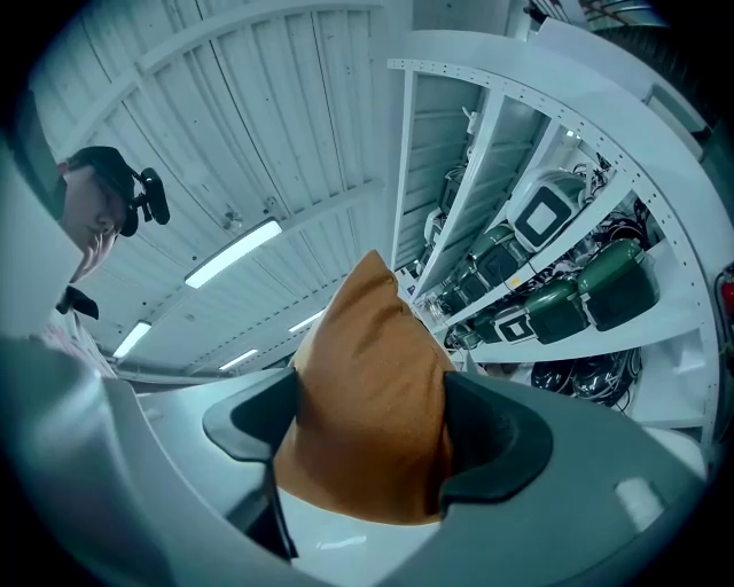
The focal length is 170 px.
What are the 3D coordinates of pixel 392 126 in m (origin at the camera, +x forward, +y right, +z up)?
(1.301, 0.249, 1.510)

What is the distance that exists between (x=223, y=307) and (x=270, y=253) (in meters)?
1.346

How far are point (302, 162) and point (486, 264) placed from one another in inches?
70.32

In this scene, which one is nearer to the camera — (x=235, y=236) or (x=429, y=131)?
(x=429, y=131)

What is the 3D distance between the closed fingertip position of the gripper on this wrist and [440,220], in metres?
1.187

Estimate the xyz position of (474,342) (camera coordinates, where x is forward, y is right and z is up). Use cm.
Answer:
(139.2, 98.0, -52.1)

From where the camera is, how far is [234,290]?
2.260m

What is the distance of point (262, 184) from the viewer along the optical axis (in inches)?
54.55

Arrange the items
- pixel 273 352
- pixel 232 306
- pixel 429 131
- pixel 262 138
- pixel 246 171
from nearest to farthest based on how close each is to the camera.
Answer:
pixel 429 131 < pixel 262 138 < pixel 246 171 < pixel 232 306 < pixel 273 352

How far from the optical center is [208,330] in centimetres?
253.4

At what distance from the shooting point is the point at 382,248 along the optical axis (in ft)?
10.827

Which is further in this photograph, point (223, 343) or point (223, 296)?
point (223, 343)

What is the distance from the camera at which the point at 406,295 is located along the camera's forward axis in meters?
5.240

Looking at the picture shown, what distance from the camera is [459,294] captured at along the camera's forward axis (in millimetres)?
1301

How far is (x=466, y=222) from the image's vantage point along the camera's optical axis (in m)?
0.935

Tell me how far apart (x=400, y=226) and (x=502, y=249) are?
0.828 m

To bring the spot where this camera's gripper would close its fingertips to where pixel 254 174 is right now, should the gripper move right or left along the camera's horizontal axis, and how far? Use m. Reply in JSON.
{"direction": "left", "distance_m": 1.027}

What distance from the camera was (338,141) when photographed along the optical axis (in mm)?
1436

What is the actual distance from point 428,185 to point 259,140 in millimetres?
1429

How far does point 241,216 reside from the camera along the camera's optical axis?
1507 millimetres

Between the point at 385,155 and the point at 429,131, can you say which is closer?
the point at 429,131

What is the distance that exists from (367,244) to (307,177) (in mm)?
1745

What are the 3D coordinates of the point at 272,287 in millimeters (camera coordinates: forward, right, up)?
(2694, -1576, -34)

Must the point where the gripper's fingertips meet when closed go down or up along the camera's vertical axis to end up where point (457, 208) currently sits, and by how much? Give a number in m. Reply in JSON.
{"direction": "up", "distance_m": 0.416}

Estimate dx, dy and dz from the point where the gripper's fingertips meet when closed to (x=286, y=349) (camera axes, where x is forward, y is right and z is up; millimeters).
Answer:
(4726, -2443, -1897)

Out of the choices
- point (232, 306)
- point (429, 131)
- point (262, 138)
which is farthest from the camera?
point (232, 306)

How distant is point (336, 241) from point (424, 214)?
5.215 feet
